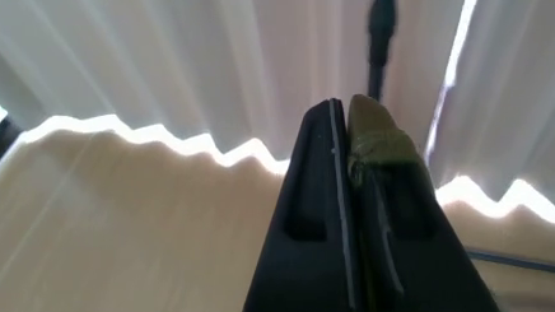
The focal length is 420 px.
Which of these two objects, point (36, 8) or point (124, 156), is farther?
point (124, 156)

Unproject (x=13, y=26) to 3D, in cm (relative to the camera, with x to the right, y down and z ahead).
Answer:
(-73.2, -36.4, 120.6)

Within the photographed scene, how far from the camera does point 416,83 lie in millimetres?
891

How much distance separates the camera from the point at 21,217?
1.34 metres

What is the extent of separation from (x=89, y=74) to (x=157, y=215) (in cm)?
46.6

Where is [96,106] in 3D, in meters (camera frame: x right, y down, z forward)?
(-0.599, -0.168, 1.438)

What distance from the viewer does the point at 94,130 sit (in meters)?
1.48

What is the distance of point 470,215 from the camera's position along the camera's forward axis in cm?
115.2

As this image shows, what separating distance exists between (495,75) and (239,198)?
78.0 centimetres

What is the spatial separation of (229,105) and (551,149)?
2.787 ft

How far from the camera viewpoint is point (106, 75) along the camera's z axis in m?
1.27

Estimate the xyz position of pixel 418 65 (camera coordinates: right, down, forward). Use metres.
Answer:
(0.298, -0.192, 0.852)

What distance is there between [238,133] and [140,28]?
0.42 meters

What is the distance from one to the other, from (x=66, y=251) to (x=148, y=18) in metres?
0.71

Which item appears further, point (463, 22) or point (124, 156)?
point (124, 156)

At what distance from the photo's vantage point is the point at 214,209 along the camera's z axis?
4.159ft

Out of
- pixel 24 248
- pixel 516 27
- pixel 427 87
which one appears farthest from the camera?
pixel 24 248

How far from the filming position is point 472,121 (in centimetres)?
94.2

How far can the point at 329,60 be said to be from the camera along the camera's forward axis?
0.91 meters

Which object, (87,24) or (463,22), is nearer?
(463,22)

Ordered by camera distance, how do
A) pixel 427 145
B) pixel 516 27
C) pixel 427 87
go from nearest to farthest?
pixel 516 27
pixel 427 87
pixel 427 145

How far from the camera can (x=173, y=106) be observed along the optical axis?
4.238 ft

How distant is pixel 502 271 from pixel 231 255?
0.72 metres
